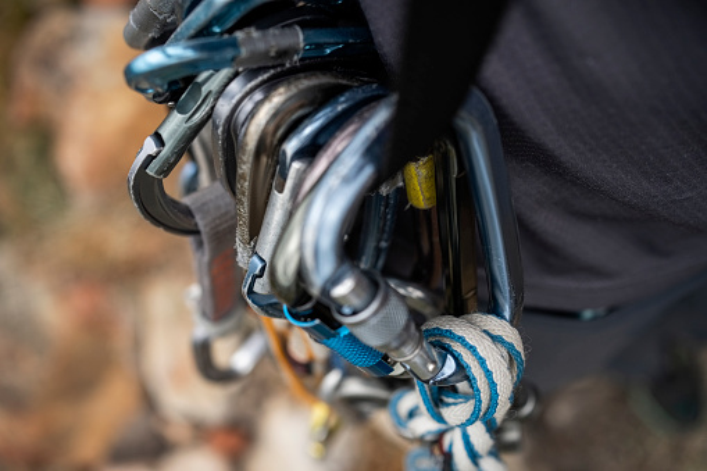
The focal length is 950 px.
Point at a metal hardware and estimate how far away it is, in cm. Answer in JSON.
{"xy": [239, 54], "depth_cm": 34.0}
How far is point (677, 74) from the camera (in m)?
0.333
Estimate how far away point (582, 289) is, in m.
0.489
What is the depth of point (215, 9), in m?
0.344
